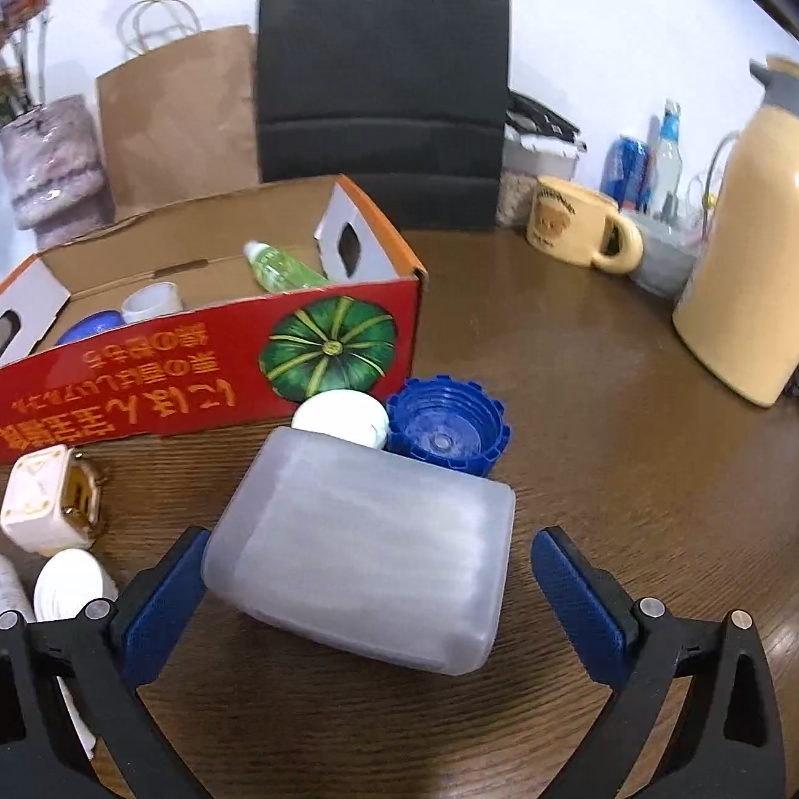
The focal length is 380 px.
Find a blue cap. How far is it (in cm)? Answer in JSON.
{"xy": [444, 423], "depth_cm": 15.9}
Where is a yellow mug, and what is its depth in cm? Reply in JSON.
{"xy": [573, 220], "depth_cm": 30.1}
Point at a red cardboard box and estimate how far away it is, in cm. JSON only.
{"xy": [222, 362], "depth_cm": 14.5}
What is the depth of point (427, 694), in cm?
9.9
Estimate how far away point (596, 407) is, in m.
0.19
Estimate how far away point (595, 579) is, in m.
0.08
